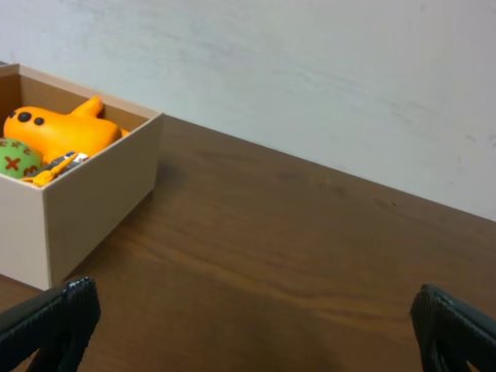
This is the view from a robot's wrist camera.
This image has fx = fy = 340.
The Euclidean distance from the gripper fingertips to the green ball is two hundred seventy-nine millimetres.
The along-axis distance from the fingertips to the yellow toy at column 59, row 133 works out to two hundred fifty-two millimetres.
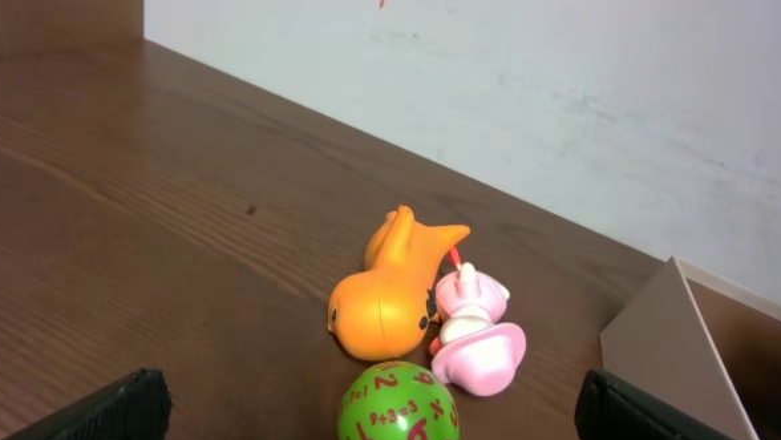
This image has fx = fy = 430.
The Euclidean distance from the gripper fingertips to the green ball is one hundred thirty-one millimetres.
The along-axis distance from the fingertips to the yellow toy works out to one hundred fifty-six millimetres.
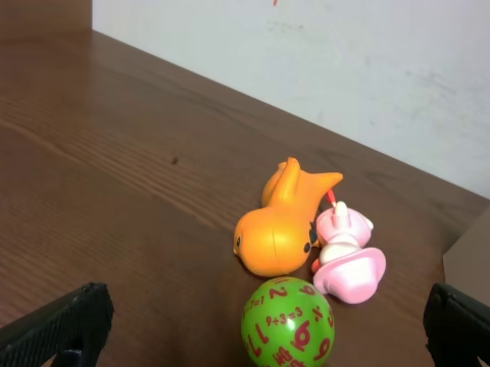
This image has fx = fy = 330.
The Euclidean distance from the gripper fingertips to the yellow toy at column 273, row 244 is one hundred eighty millimetres.
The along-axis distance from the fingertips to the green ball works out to seventy-seven millimetres.
